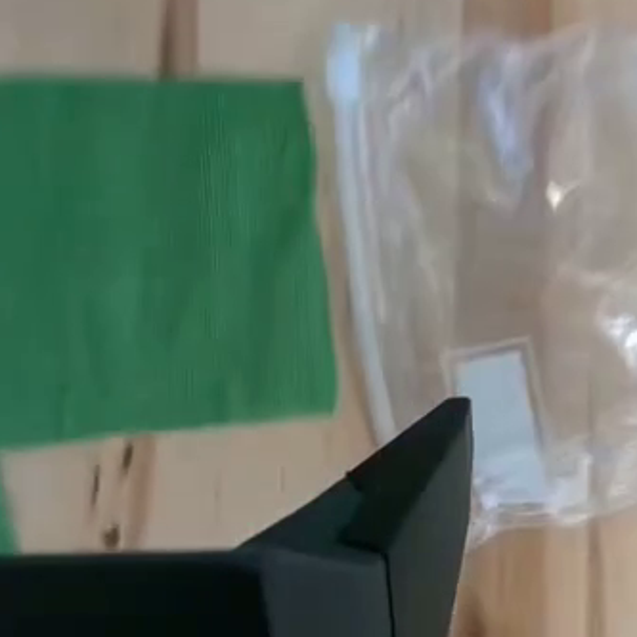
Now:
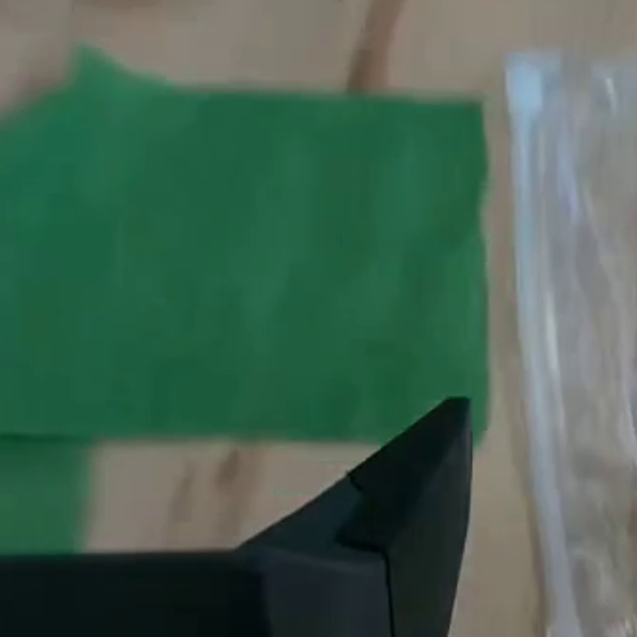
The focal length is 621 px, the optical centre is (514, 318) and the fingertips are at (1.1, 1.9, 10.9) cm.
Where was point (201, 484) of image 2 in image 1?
[107, 473]
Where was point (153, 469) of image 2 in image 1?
[61, 466]
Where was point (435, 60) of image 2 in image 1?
[243, 36]
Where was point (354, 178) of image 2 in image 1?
[187, 176]
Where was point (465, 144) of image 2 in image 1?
[290, 128]
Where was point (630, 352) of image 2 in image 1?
[446, 336]
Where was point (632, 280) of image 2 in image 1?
[449, 270]
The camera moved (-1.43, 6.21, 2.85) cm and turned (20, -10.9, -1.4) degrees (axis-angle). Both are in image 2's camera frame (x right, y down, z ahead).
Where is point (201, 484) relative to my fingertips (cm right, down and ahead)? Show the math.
In image 1: (107, 473)
Lens distortion: small
With the camera's turn undone = (107, 473) rotated by (-20, 10.9, 1.4) degrees = (206, 694)
Shift in y = 694 - 484 = 210 px
Pixels from centre = 694 - 318 = 376 px
Depth = (focal length × move down - pixels from centre × move ahead) / shift = (621 × 6.21 - 376 × 2.85) / 210 = (3856.41 - 1071.6) / 210 = 2784.81 / 210 = 13.3 cm
Right of the camera = (x - centre x) × depth / focal length = (201 - 514) × 13.3 / 621 = -6.7 cm
Down from the camera = (y - centre y) × depth / focal length = (484 - 318) × 13.3 / 621 = 3.6 cm
From the fingertips = (right, down, depth) - fingertips = (-6.7, 3.6, 13.3) - (1.1, 1.9, 10.9) = (-7.8, 1.7, 2.4) cm
Would the fingertips close on that exact spot? no
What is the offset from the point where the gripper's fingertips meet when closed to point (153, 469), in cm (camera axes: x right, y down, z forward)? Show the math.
In image 1: (61, 466)
Lens distortion: small
With the camera's turn undone = (61, 466) rotated by (-20, 10.9, 1.4) degrees = (166, 681)
Shift in y = 681 - 469 = 212 px
Pixels from centre = 681 - 318 = 363 px
Depth = (focal length × move down - pixels from centre × move ahead) / shift = (621 × 6.21 - 363 × 2.85) / 212 = (3856.41 - 1034.55) / 212 = 2821.86 / 212 = 13.3 cm
Right of the camera = (x - centre x) × depth / focal length = (153 - 514) × 13.3 / 621 = -7.7 cm
Down from the camera = (y - centre y) × depth / focal length = (469 - 318) × 13.3 / 621 = 3.2 cm
From the fingertips = (right, down, depth) - fingertips = (-7.7, 3.2, 13.3) - (1.1, 1.9, 10.9) = (-8.8, 1.3, 2.4) cm
Would the fingertips close on that exact spot? no
